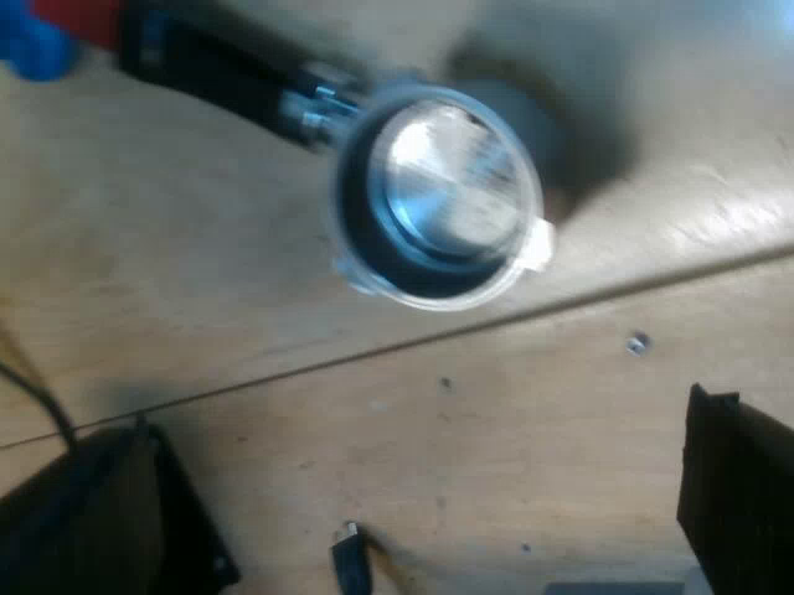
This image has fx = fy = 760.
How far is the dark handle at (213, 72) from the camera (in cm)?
24.1
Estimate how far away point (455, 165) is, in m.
0.204
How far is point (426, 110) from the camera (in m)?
0.197
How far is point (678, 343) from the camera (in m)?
0.210
